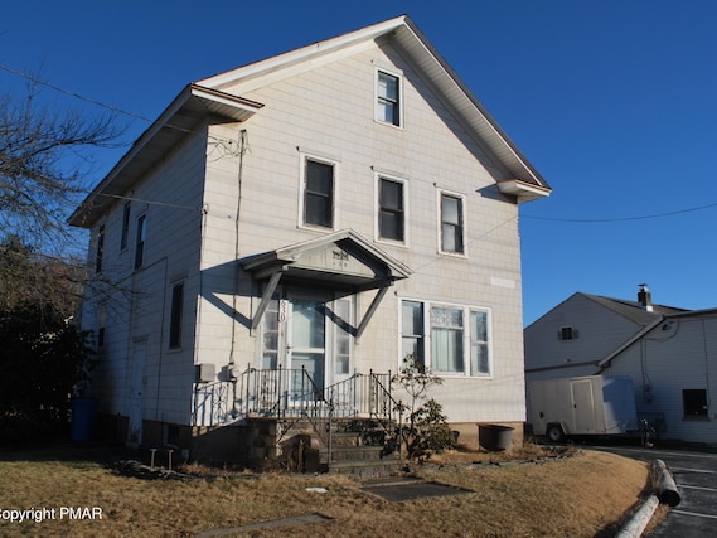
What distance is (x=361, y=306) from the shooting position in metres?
13.6

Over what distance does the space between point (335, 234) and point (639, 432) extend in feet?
59.9

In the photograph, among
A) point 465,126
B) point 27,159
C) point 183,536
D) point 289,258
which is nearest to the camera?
point 183,536

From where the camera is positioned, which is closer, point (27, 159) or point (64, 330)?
point (27, 159)

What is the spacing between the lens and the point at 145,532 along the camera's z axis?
6.41 m

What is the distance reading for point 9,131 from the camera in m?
9.19

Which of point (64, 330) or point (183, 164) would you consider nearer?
point (183, 164)

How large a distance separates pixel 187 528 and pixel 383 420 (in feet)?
18.9

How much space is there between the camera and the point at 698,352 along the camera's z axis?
86.0ft

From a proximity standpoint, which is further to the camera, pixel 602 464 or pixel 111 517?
pixel 602 464

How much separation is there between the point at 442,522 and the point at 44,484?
569 cm

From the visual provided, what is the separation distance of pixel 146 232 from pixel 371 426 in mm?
7402

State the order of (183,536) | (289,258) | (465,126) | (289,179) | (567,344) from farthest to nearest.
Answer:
(567,344) > (465,126) > (289,179) > (289,258) > (183,536)

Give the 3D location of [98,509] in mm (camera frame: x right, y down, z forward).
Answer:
(-2979, 2761, 7273)

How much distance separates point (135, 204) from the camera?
53.6 ft

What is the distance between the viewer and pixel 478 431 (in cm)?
1512

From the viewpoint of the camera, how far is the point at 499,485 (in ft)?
32.1

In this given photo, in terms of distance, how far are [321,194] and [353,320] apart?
9.03ft

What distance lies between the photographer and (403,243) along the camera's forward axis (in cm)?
1464

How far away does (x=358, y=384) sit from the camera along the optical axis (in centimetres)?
1325

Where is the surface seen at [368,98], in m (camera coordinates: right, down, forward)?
(0.23, -3.96, 14.89)

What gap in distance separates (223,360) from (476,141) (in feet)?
29.8

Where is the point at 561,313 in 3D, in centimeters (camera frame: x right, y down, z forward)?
(1045, 227, 3319)
